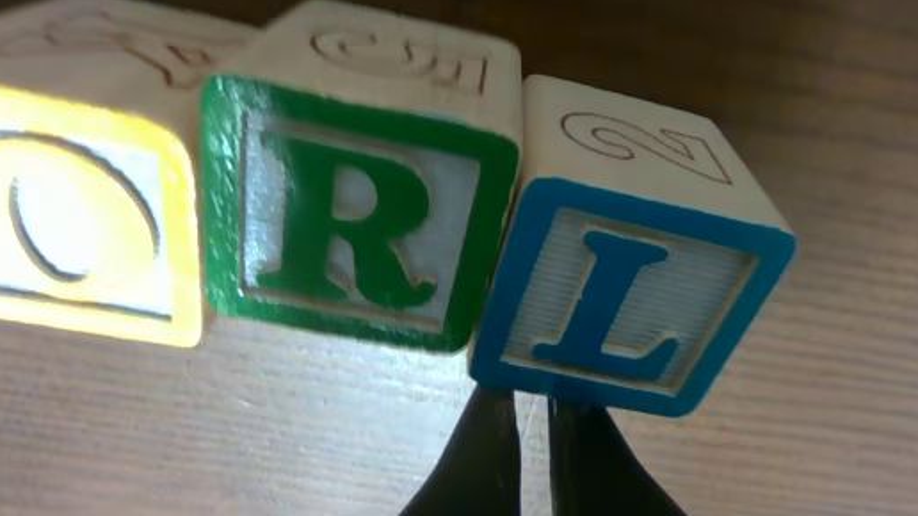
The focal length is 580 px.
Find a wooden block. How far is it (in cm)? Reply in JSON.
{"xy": [648, 249], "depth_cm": 6.1}
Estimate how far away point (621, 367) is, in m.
0.070
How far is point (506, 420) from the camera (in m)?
0.074
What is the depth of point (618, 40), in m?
0.080
